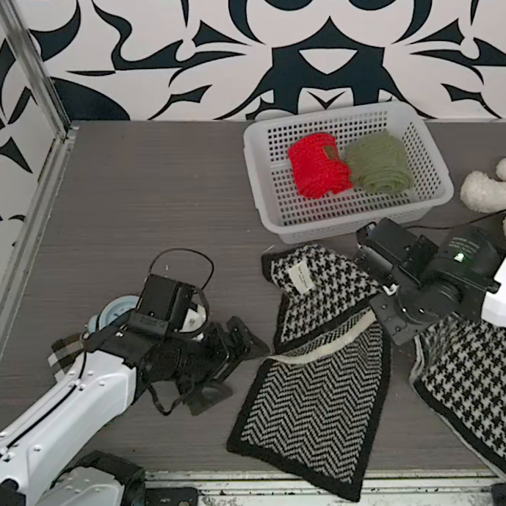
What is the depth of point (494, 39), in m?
1.121
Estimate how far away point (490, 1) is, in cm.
104.1
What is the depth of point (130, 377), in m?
0.581
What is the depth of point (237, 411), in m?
0.841
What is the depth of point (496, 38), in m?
1.120
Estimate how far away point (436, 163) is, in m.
1.033
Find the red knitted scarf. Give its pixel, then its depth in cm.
(316, 175), 104.1 cm
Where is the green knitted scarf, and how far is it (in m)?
(379, 162), 1.061 m
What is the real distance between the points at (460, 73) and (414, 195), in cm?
29.0
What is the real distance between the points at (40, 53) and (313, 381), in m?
0.826
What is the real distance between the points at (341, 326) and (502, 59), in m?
0.669
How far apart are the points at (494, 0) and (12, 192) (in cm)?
94.6
